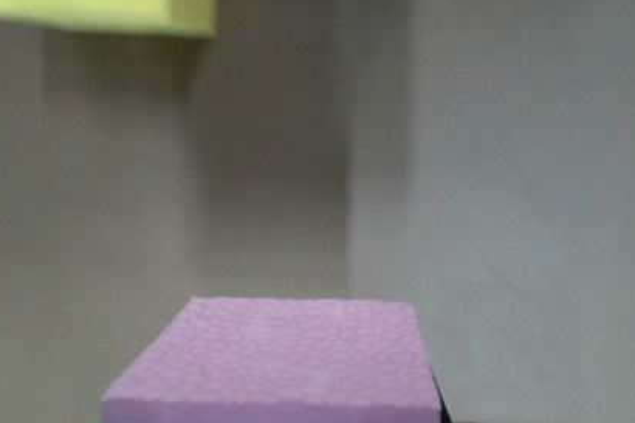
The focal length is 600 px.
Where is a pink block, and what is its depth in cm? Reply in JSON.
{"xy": [273, 417], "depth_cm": 10.7}
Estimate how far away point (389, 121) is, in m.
0.254
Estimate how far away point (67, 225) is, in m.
0.273
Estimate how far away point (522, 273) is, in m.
0.259
